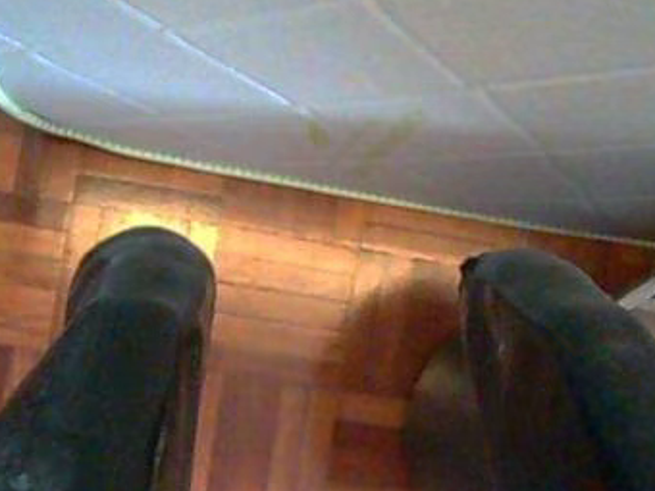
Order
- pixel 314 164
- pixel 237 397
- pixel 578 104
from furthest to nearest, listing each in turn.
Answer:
pixel 237 397 > pixel 314 164 > pixel 578 104

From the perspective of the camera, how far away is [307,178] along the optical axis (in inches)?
24.93

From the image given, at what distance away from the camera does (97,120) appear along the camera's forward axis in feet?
1.79

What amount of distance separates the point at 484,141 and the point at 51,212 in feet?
1.19

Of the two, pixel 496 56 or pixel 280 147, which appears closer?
pixel 496 56

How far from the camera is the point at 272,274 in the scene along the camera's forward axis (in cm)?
66.2

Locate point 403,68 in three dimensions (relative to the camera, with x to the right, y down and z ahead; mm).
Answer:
(35, -83, 364)

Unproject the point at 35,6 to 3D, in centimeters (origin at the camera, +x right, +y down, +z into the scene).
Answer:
(-13.4, -11.0, 35.0)

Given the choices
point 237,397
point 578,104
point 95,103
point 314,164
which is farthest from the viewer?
point 237,397

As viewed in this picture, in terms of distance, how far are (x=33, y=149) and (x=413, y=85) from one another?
373 mm

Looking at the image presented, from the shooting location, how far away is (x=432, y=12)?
0.999 ft

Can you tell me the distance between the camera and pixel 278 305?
0.66 metres

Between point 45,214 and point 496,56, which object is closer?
point 496,56

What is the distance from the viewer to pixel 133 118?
52.3 centimetres

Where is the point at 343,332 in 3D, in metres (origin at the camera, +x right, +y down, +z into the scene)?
(0.013, 0.074, 0.671)

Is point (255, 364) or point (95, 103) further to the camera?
point (255, 364)

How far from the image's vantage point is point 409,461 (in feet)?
2.18

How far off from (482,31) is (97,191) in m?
0.41

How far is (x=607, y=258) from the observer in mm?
711

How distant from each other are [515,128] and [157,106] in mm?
218

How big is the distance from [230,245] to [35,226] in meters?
0.16

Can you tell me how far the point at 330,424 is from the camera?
668mm

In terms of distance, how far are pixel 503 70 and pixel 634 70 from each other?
5.5cm
